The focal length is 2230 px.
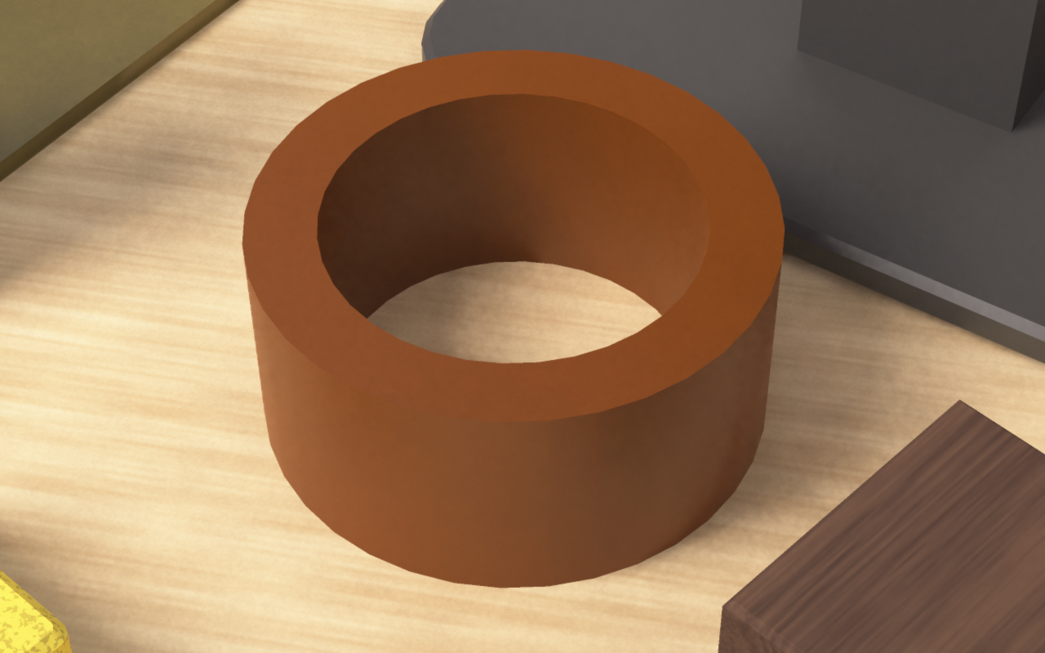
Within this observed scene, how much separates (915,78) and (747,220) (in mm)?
100

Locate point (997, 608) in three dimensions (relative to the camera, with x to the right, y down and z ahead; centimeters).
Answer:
(7.4, 4.4, 34.9)

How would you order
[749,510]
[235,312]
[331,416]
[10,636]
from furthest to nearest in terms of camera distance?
[235,312] → [749,510] → [331,416] → [10,636]

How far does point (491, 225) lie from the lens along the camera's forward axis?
484mm

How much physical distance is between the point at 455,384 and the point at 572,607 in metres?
0.054

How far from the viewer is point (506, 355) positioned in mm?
473

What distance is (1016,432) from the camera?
457 mm

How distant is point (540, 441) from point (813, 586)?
6.7 centimetres

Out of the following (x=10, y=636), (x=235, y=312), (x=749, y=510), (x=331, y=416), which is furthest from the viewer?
(x=235, y=312)

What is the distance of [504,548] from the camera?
0.421 m

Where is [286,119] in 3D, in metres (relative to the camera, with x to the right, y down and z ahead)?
(-0.056, -0.049, 0.527)

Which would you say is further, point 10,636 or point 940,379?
point 940,379

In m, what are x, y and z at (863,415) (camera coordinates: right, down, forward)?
(0.070, 0.018, 0.460)

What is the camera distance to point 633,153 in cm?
45.8

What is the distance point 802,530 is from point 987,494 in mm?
78

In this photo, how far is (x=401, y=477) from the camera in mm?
413

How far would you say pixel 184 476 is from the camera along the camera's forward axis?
1.476 feet

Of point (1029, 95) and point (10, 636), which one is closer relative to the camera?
point (10, 636)

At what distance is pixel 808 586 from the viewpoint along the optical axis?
353 mm

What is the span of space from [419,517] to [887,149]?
151 mm

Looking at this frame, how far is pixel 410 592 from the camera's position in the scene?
1.408 ft

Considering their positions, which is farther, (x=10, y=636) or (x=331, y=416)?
(x=331, y=416)

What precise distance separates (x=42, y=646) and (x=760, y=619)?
0.123 m
